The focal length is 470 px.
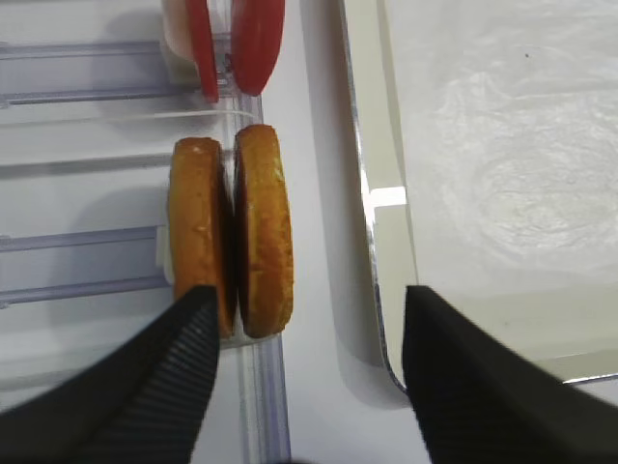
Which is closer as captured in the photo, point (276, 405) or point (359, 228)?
point (276, 405)

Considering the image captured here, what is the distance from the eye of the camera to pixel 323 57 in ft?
1.02

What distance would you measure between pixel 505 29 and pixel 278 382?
0.28 meters

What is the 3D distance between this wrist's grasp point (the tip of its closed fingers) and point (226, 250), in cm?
9.2

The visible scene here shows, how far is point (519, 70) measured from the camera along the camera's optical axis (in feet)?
1.06

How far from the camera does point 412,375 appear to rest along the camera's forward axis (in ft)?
0.36

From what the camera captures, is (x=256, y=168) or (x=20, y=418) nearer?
(x=20, y=418)

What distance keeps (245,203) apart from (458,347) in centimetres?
11.9

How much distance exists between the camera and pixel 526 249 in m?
0.30

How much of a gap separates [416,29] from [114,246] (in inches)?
9.32

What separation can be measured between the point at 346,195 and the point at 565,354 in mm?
166

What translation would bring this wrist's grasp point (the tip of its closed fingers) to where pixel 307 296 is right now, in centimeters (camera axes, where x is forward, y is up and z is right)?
(16.2, -2.4, -0.2)

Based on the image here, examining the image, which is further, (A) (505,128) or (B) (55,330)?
(A) (505,128)

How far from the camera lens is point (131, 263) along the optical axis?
274 millimetres

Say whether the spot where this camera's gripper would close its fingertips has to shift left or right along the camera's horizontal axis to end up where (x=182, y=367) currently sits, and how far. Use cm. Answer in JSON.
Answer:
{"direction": "left", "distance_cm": 2.5}

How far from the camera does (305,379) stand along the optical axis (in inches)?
10.82

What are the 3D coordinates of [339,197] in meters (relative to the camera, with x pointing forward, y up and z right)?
(0.295, 0.008, 0.018)

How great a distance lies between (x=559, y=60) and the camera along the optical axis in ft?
1.07

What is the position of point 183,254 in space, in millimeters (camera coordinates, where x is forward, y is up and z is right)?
(178, -17, -47)

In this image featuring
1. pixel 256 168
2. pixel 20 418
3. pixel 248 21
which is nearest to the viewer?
pixel 20 418

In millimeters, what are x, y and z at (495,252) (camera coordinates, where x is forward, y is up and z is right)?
(298, -27, 117)

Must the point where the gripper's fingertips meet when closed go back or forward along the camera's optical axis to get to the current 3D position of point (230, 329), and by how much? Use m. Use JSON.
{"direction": "forward", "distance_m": 0.087}

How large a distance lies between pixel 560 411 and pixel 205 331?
0.07 meters

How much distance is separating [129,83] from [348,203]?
0.15 metres

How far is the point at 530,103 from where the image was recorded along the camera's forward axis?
319 mm

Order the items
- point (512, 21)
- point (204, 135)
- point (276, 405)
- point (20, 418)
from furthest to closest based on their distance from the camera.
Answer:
point (512, 21)
point (204, 135)
point (276, 405)
point (20, 418)

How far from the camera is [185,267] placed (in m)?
0.18
